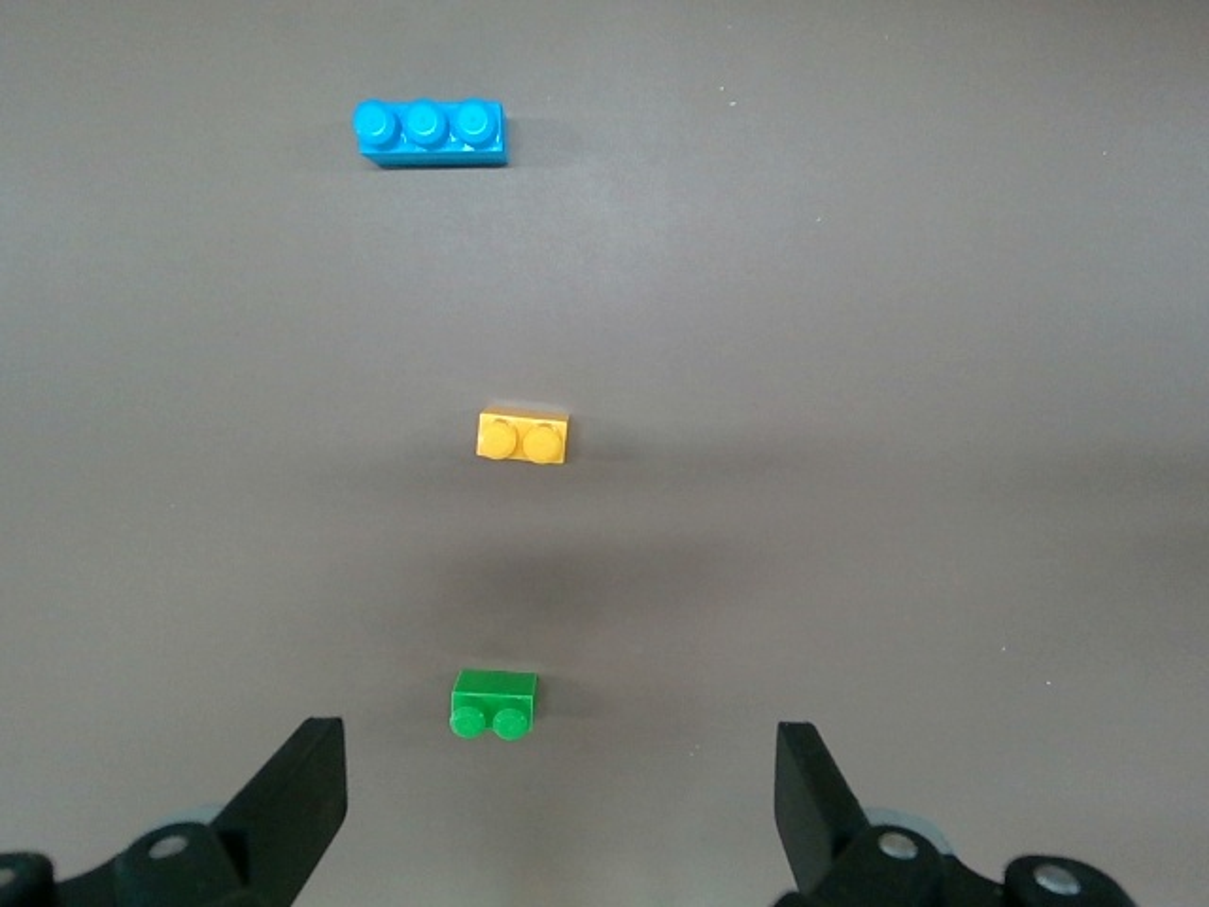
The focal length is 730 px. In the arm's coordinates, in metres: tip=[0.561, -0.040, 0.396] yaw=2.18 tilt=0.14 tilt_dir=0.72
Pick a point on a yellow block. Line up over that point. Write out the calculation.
Yellow block: at (526, 435)
Going straight down, the gripper lands at: (587, 423)
Error right in the image ~ -0.043 m
Error up in the image ~ 0.000 m
Image right, in the arm's axes = (cos(yaw), sin(yaw)) = (cos(2.18), sin(2.18)) = (-0.572, 0.820)
Image up, in the arm's axes = (-sin(yaw), cos(yaw)) = (-0.820, -0.572)
Move = error right * image right + error up * image up = -0.043 * (-0.572, 0.820) + 0.000 * (-0.820, -0.572) = (0.025, -0.035) m
Goal = tip + move = (0.561, -0.040) + (0.025, -0.035) = (0.586, -0.075) m
Distance to move = sqrt(0.025**2 + (-0.035)**2) = 0.043 m
Already lined up (within 0.02 m)? 0.043 >= 0.02, so no
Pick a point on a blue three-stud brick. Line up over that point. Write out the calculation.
Blue three-stud brick: at (401, 133)
Going straight down, the gripper lands at: (587, 423)
Error right in the image ~ -0.116 m
Error up in the image ~ 0.202 m
Image right, in the arm's axes = (cos(yaw), sin(yaw)) = (cos(2.18), sin(2.18)) = (-0.572, 0.820)
Image up, in the arm's axes = (-sin(yaw), cos(yaw)) = (-0.820, -0.572)
Move = error right * image right + error up * image up = -0.116 * (-0.572, 0.820) + 0.202 * (-0.820, -0.572) = (-0.099, -0.211) m
Goal = tip + move = (0.561, -0.040) + (-0.099, -0.211) = (0.462, -0.251) m
Distance to move = sqrt((-0.099)**2 + (-0.211)**2) = 0.233 m
Already lined up (within 0.02 m)? 0.233 >= 0.02, so no
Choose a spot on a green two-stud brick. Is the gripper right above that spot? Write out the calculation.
Green two-stud brick: at (497, 700)
Going straight down, the gripper lands at: (587, 423)
Error right in the image ~ -0.074 m
Error up in the image ~ -0.206 m
Image right, in the arm's axes = (cos(yaw), sin(yaw)) = (cos(2.18), sin(2.18)) = (-0.572, 0.820)
Image up, in the arm's axes = (-sin(yaw), cos(yaw)) = (-0.820, -0.572)
Move = error right * image right + error up * image up = -0.074 * (-0.572, 0.820) + (-0.206) * (-0.820, -0.572) = (0.211, 0.057) m
Goal = tip + move = (0.561, -0.040) + (0.211, 0.057) = (0.772, 0.017) m
Distance to move = sqrt(0.211**2 + 0.057**2) = 0.219 m
Lined up (within 0.02 m)? 0.219 >= 0.02, so no
